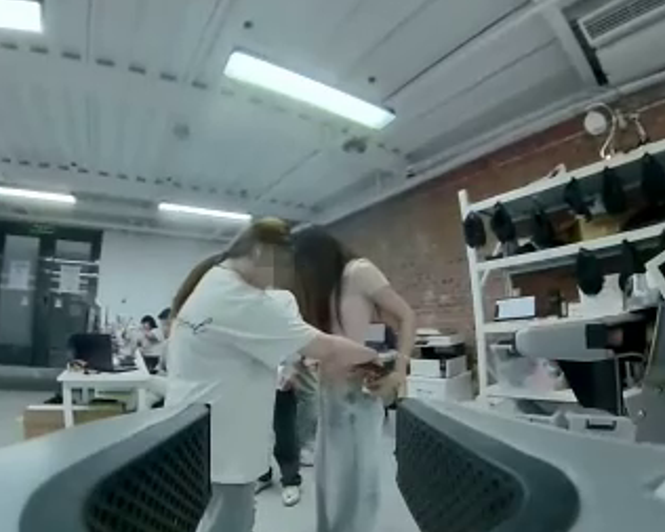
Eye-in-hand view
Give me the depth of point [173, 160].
3.43 meters

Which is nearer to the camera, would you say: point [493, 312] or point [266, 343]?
point [266, 343]

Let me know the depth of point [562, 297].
2.18 meters

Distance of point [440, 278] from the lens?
3.44 meters

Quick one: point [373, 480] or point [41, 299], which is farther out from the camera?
point [41, 299]

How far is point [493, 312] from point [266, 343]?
2.42 meters

